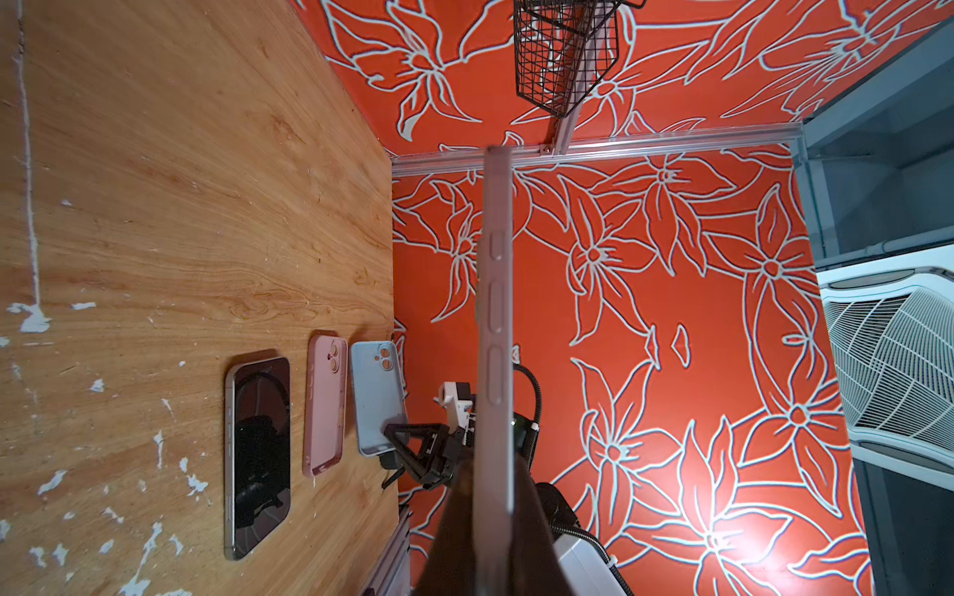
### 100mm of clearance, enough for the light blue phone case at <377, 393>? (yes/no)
Yes.

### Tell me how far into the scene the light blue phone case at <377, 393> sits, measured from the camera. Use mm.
500mm.

